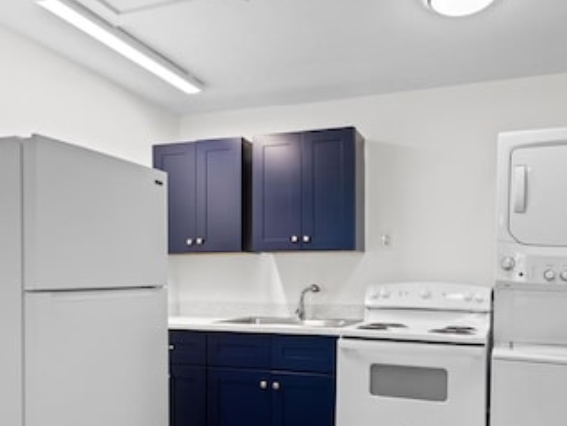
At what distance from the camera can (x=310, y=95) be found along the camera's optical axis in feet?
12.3

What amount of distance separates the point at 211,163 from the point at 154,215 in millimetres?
1271

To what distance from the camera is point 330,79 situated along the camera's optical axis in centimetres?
344

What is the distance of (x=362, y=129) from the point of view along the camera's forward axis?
3.70m

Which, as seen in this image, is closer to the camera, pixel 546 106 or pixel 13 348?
pixel 13 348

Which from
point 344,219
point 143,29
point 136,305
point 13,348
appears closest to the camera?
point 13,348

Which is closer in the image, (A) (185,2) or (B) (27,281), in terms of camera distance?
(B) (27,281)

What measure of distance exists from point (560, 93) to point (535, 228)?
3.86ft

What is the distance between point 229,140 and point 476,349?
2.10 m

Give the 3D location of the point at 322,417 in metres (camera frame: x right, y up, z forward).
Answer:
(0.23, -1.17, 2.84)

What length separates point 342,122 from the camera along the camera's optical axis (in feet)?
12.4

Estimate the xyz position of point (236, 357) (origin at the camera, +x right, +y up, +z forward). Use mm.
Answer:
(-278, -882, 3092)

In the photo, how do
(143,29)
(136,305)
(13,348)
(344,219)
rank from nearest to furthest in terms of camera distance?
(13,348) → (136,305) → (143,29) → (344,219)

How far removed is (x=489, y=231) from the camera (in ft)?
10.8

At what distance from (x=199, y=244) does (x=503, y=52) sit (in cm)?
226

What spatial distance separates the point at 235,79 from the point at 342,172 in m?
0.91

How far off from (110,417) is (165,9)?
6.10ft

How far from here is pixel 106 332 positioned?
83.9 inches

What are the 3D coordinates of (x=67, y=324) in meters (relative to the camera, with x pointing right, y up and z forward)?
(-0.81, -0.43, 1.95)

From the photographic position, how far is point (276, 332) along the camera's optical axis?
3.00 metres

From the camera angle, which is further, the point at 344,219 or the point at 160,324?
the point at 344,219

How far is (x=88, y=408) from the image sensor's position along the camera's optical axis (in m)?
2.01

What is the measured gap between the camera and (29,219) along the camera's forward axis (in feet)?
6.11
